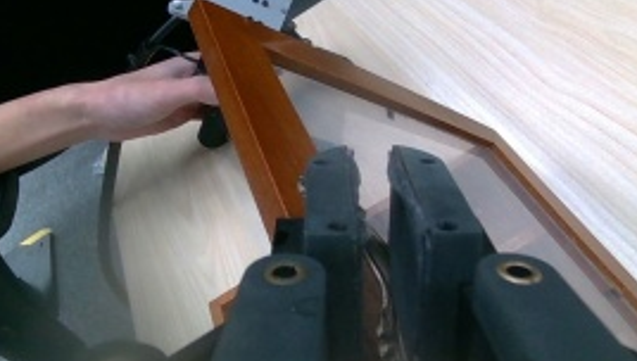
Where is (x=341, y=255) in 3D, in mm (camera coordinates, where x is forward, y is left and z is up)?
(81, -4, -12)

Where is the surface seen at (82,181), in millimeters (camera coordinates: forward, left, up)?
(1743, 794, -3)

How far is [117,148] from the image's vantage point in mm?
549

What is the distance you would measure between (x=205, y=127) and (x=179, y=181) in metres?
0.059

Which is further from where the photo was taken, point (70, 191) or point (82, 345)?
point (70, 191)

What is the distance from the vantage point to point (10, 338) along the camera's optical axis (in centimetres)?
52.1

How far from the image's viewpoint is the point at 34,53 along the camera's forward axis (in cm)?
69.9

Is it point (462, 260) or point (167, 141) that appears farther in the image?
point (167, 141)

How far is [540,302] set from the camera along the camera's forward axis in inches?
2.57

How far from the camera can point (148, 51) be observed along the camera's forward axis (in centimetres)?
40.5

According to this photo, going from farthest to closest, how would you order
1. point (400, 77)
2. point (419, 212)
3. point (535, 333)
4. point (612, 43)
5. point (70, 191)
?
point (70, 191)
point (400, 77)
point (612, 43)
point (419, 212)
point (535, 333)

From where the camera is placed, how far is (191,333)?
37.8cm

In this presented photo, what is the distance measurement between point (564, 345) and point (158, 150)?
501 millimetres

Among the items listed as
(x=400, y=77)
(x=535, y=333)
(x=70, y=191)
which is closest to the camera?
(x=535, y=333)

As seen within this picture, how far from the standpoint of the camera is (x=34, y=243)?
165.0 centimetres

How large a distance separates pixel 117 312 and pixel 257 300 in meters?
1.421

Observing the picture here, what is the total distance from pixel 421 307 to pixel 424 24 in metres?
0.431

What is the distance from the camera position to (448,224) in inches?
3.20

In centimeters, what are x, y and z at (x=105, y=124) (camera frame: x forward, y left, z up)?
(40.1, 16.5, 4.4)

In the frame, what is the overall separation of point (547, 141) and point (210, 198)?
273mm

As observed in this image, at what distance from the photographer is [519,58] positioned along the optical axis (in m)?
0.405

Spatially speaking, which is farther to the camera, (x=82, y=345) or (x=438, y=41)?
(x=82, y=345)

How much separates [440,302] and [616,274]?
240mm
